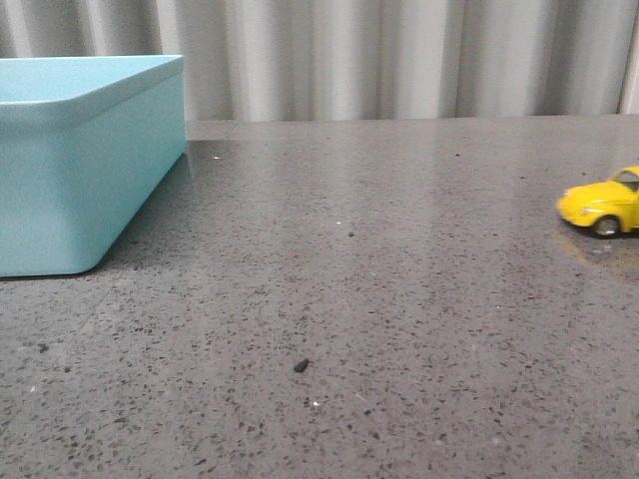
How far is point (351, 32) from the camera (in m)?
0.680
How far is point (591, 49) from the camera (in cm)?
70.3
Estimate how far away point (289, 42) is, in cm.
72.9
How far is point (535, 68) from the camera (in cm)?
70.2
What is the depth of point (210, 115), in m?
0.752
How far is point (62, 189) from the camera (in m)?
0.263
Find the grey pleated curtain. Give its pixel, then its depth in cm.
(245, 59), 71.7 cm
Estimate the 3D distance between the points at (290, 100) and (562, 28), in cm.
43.4
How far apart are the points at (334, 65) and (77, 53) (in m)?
0.407
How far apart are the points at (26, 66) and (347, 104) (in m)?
0.402
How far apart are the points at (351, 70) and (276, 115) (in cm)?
12.8
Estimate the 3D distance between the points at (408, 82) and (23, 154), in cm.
59.0
